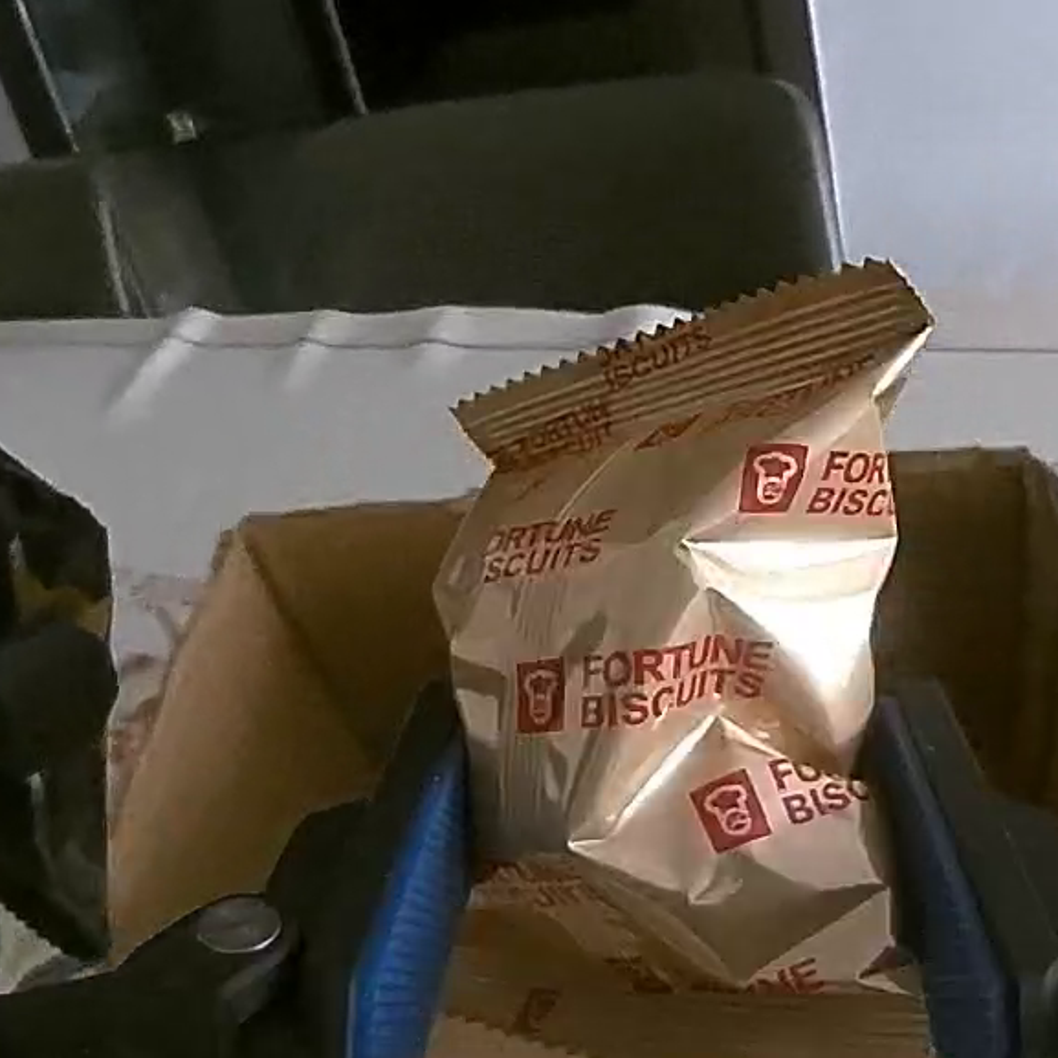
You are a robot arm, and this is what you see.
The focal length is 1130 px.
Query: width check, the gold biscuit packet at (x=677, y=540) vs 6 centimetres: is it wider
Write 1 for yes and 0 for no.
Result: 0
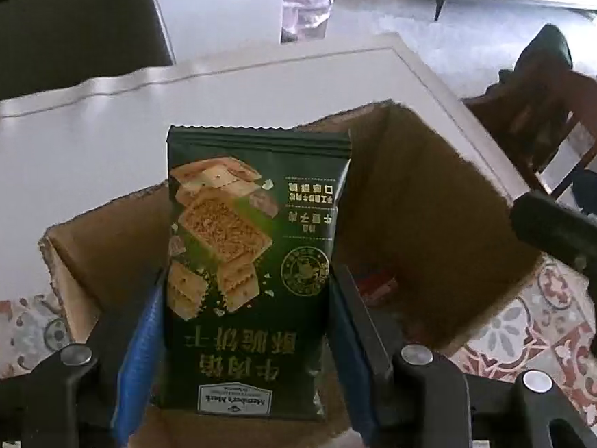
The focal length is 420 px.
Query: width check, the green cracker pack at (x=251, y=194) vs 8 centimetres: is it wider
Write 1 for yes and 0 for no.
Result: 0
